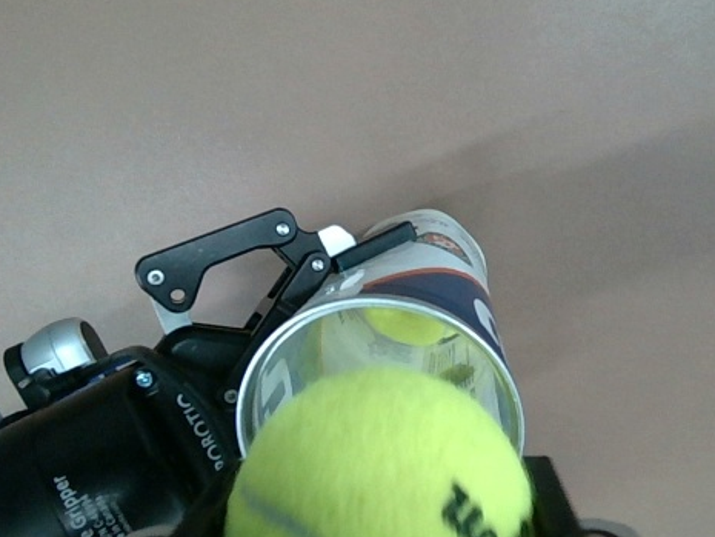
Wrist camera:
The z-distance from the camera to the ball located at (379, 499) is 11.1 centimeters.
